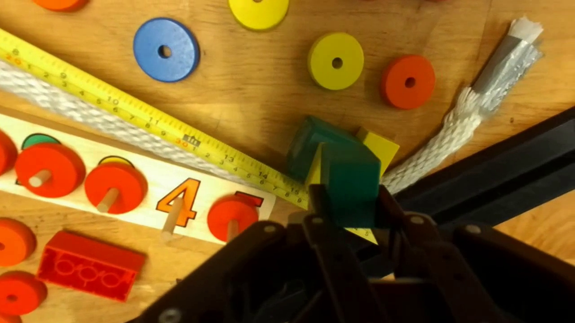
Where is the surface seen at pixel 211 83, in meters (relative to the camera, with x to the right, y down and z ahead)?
(-0.051, -0.053, 0.219)

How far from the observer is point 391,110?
0.240 m

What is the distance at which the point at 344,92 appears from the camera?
0.759 feet

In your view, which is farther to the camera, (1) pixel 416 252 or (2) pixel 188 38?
(2) pixel 188 38

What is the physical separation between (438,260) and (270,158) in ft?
0.531

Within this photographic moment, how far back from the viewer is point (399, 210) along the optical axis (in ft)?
0.455

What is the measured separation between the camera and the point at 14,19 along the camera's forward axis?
0.633ft

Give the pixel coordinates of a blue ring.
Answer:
[157, 42]

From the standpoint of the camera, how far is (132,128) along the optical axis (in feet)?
0.686

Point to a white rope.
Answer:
(456,121)

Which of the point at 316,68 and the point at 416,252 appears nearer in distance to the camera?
the point at 416,252

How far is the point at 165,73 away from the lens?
20.4cm

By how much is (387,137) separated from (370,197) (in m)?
0.107

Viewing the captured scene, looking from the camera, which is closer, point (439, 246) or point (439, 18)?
point (439, 246)

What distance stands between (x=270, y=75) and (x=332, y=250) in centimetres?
15.0

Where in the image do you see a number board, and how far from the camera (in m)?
(206,187), 0.234 m

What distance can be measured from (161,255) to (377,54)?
0.738 feet

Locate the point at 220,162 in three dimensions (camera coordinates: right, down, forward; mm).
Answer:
(-44, 0, 214)

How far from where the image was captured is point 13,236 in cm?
23.6

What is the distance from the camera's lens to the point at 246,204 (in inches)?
9.30
